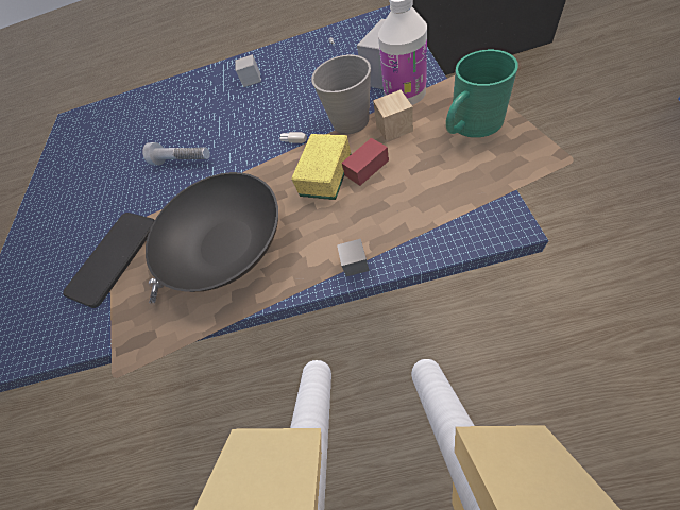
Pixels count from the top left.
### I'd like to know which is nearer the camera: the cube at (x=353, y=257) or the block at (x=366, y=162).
the cube

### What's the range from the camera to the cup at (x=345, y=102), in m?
~0.482 meters

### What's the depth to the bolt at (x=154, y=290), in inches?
~17.8 inches

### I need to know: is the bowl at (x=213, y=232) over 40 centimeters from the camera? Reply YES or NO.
YES

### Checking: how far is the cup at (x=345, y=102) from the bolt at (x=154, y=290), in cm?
~37.2 centimeters

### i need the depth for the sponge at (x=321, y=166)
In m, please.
~0.465 meters

